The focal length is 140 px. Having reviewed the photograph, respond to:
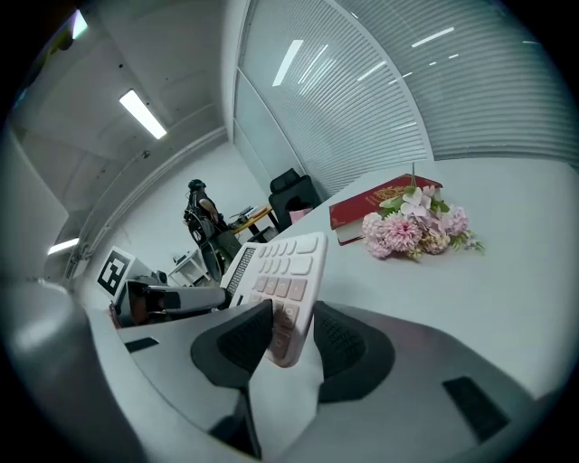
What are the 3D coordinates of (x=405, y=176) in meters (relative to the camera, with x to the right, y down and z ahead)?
(0.343, -0.176, 0.327)

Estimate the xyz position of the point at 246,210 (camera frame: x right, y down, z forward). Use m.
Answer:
(-0.693, -0.367, 1.982)

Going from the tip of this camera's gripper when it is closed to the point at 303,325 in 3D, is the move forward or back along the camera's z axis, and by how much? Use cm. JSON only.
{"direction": "back", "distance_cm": 1.8}

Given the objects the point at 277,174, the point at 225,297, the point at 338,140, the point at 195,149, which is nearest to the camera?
the point at 225,297

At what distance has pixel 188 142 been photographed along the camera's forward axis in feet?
8.023

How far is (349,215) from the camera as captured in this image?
1.028 feet

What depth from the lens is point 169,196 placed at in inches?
106.43

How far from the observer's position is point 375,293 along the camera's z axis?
0.178 m

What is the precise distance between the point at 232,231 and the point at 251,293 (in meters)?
1.616

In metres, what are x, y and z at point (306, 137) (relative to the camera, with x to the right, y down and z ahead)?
(0.117, -0.830, 1.028)

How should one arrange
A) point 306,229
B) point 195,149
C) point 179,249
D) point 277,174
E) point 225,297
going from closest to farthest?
point 225,297 < point 306,229 < point 277,174 < point 195,149 < point 179,249

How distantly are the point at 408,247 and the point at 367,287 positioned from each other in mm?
87

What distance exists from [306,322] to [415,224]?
189 mm

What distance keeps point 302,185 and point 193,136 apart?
3277mm

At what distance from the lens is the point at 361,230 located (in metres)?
0.289

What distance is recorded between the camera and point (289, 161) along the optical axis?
4.914ft

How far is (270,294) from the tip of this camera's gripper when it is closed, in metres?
0.018

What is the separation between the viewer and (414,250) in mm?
161

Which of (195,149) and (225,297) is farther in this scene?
(195,149)

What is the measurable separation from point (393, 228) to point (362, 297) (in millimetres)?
114

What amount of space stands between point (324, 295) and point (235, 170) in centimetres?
370.9

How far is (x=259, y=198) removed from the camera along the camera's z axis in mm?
3446

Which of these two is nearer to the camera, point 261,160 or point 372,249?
point 372,249

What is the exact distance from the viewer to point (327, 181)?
1189 mm

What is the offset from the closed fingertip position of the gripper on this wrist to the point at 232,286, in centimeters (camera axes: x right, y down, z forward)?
(-7.3, 1.6, 6.3)

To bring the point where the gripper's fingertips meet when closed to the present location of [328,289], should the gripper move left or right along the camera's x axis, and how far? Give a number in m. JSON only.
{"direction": "right", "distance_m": 0.073}
